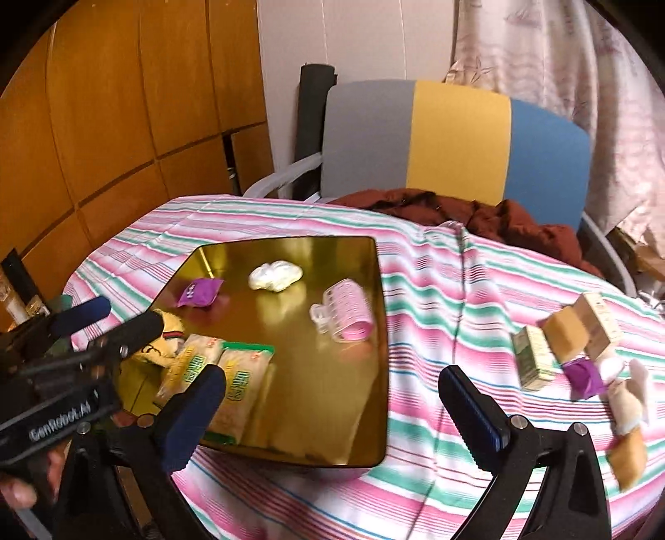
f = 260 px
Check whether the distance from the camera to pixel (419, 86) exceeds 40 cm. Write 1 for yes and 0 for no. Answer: 1
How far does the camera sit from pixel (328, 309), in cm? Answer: 27.5
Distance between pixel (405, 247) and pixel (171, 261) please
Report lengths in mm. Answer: 426
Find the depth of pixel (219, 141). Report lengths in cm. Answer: 100.0
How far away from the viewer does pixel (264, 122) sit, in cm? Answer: 123.3
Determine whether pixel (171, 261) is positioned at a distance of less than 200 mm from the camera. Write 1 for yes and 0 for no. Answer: 0
